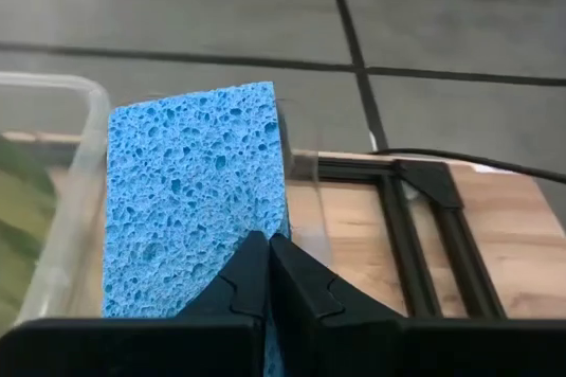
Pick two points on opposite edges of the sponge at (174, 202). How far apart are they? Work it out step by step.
Real size ~ 6.1 cm
Opposite edges: (106, 209), (284, 193)
Size in the image = sqrt((284 - 106)**2 + (209 - 193)**2) = 179 px
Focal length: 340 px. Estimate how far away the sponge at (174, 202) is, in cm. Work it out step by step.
Distance from the camera = focal length * real size / size in the image = 340 * 6.1 / 179 = 11.6 cm
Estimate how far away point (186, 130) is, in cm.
12.4
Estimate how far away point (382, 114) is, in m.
1.614
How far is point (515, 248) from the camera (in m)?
0.354
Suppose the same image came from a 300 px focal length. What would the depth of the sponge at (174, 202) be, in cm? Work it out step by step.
Distance from the camera = focal length * real size / size in the image = 300 * 6.1 / 179 = 10.2 cm
